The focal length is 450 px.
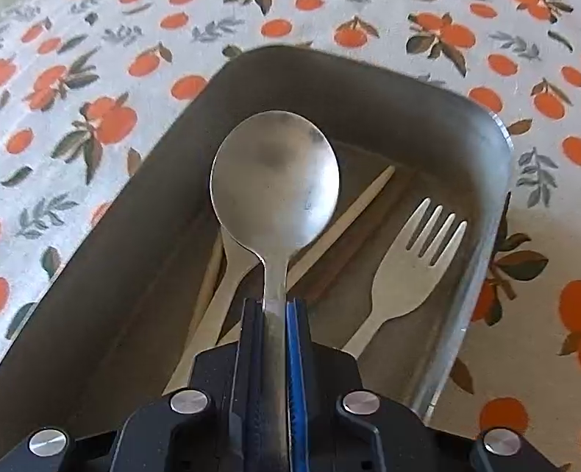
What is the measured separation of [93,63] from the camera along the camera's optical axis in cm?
27.5

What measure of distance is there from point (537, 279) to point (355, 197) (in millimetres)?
93

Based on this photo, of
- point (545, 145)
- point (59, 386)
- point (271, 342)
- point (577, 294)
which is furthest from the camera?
point (545, 145)

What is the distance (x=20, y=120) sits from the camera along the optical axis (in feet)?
0.836

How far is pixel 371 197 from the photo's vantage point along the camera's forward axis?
20.1 centimetres

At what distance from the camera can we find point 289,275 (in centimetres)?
18.4

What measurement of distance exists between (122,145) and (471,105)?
179mm

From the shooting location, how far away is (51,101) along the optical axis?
0.260 meters

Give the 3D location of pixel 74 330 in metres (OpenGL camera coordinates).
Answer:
(-0.078, -0.036, -0.149)

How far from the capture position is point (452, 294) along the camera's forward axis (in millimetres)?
177

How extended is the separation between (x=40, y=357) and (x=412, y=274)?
14.3 cm

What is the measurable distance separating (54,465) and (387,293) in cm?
14.1

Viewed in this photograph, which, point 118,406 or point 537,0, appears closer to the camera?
point 118,406

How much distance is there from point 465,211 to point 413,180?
0.029 m

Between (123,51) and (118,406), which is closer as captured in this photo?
(118,406)

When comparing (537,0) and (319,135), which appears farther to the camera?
(537,0)

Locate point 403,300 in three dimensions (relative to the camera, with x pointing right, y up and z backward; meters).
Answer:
(0.045, -0.026, -0.175)

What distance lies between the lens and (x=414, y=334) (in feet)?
0.568

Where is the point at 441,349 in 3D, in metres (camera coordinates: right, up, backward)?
(0.055, -0.042, -0.157)

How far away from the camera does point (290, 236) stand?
14.3 cm

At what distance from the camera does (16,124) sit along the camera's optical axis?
253 mm

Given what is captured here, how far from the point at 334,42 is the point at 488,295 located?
17.8cm

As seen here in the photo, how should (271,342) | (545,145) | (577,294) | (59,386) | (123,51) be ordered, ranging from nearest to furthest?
1. (271,342)
2. (59,386)
3. (577,294)
4. (545,145)
5. (123,51)
